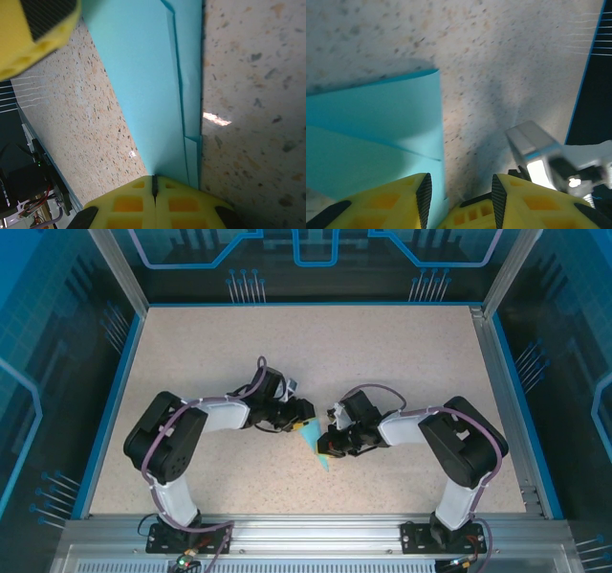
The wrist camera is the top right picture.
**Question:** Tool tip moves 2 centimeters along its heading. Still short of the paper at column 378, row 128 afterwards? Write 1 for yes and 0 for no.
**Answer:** 0

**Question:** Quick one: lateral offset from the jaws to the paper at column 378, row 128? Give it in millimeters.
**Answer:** 40 millimeters left.

